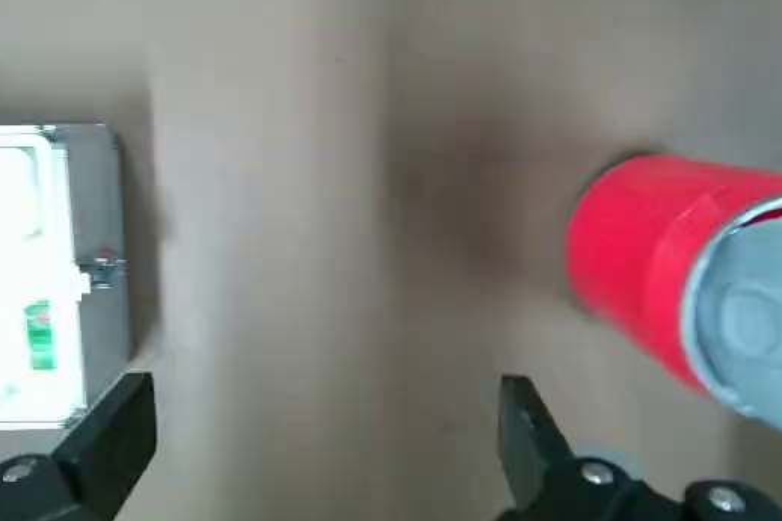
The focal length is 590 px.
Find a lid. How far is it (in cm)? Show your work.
Pixel: (770, 295)
Opposite edges: (768, 221), (768, 422)
Size in the image = 422 − 221 = 201 px
Actual size ≈ 13.5 cm
Distance = focal length × actual size ÷ size in the image = 590 × 13.5 ÷ 201 = 39.6 cm
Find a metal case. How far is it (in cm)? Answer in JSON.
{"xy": [2, 290], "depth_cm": 49.4}
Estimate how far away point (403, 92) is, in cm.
57.4
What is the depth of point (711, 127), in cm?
58.5
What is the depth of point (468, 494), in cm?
63.0
